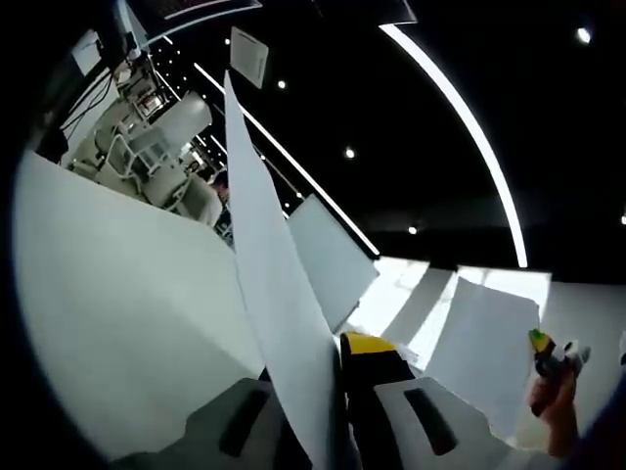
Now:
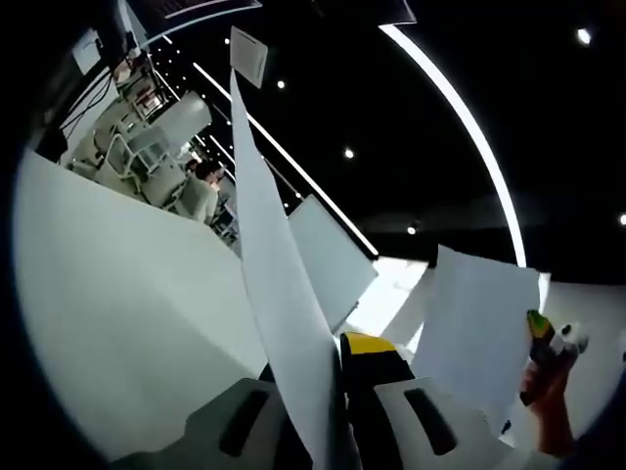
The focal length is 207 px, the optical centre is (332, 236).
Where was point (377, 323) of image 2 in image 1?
[378, 323]
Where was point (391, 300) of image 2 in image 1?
[392, 299]
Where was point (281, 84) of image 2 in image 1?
[281, 84]
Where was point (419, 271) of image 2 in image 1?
[420, 271]
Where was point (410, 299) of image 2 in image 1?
[411, 298]
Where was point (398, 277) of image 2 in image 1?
[399, 276]
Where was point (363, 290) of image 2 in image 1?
[364, 289]
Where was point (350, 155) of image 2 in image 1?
[351, 154]
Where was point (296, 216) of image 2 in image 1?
[297, 216]
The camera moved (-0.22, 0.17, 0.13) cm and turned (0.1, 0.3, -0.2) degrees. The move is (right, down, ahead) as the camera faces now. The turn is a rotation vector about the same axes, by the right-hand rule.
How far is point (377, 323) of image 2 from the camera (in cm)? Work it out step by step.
In image 1: (378, 323)
Lens distortion: too large to triangulate
Depth by eye: about 339.6 cm
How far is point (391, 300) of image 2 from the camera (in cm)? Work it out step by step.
In image 1: (392, 299)
Lens distortion: small
Without the rotation = (392, 299) rotated by (-0.1, -0.3, 0.2) degrees = (391, 300)
Disparity in x = 391 - 391 = 0 px, too small to triangulate
Depth by eye: about 363.6 cm
